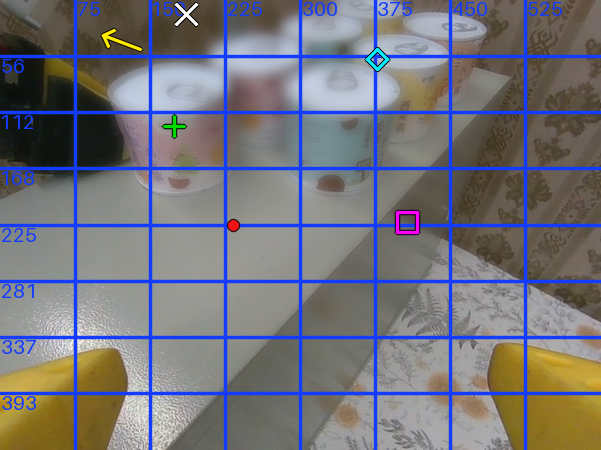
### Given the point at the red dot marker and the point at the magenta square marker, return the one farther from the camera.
the point at the magenta square marker

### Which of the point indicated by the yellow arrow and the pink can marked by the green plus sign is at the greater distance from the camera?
the point indicated by the yellow arrow

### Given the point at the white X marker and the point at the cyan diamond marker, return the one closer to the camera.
the point at the cyan diamond marker

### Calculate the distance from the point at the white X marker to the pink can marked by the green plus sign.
614 millimetres

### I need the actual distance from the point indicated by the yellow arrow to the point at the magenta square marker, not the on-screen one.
607 millimetres

